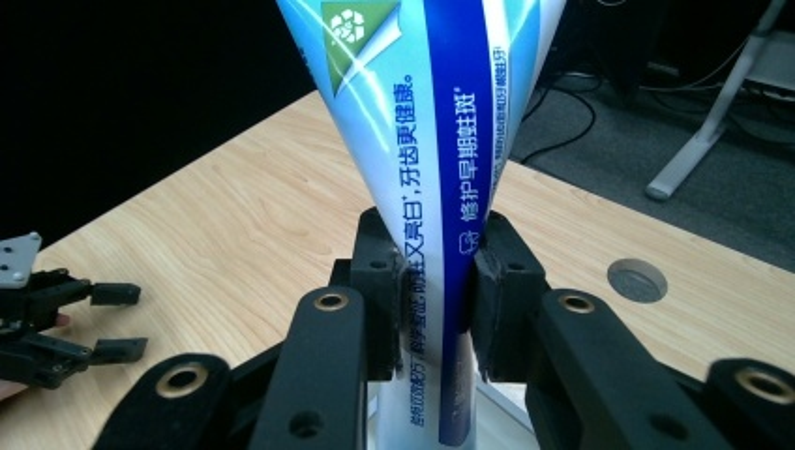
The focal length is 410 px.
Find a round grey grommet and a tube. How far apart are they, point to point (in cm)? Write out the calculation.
Round grey grommet: pixel (638, 280), depth ≈ 38.0 cm
Tube: pixel (441, 169), depth ≈ 7.8 cm
Difference in the image plane ≈ 22.7 cm
Depth difference = 38.0 − 7.8 = 30.2 cm
Distance = √(difference in the image plane² + depth difference²) = √(22.7² + 30.2²) = 37.8 cm
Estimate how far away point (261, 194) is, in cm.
51.6
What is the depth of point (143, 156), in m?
0.726
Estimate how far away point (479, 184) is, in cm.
7.9
